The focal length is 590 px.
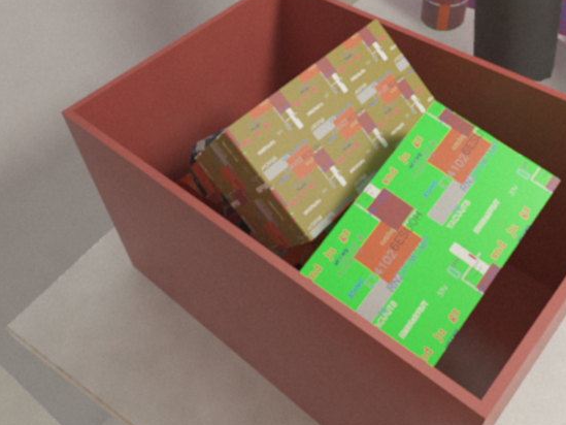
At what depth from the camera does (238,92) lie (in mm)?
621

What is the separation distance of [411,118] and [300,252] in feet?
0.45

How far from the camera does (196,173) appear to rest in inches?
20.53

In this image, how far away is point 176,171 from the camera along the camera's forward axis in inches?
24.01

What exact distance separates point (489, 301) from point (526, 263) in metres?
0.06

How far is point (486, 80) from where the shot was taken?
48.3 centimetres

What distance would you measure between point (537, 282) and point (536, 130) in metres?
0.18

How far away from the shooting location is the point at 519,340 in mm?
554

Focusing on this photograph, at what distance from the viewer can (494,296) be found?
586 mm

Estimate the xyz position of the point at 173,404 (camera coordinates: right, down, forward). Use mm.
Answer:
(-100, 175, 543)

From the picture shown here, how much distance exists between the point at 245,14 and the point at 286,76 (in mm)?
115

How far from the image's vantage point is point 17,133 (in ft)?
2.71

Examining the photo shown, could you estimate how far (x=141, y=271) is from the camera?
2.075 feet

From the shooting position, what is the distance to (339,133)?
0.43 meters

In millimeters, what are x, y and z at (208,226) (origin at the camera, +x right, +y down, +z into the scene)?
(-51, 9, 403)

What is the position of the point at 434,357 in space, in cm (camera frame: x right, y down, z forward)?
(9.2, 8.8, 35.7)

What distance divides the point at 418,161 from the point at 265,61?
287 millimetres
